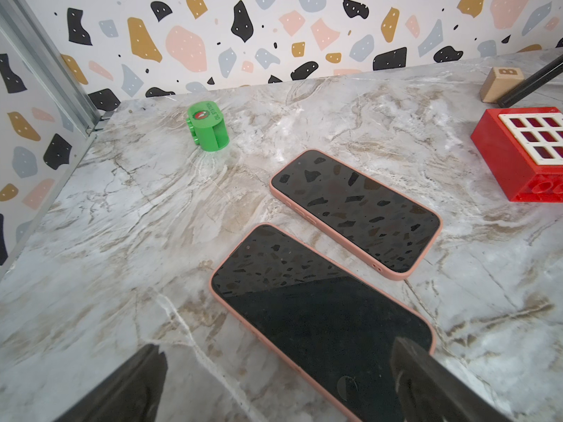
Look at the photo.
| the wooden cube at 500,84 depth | 30.5 cm |
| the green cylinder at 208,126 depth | 27.6 cm |
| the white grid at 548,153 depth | 20.9 cm |
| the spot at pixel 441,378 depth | 6.9 cm |
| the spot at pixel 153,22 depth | 34.4 cm |
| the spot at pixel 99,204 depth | 25.4 cm |
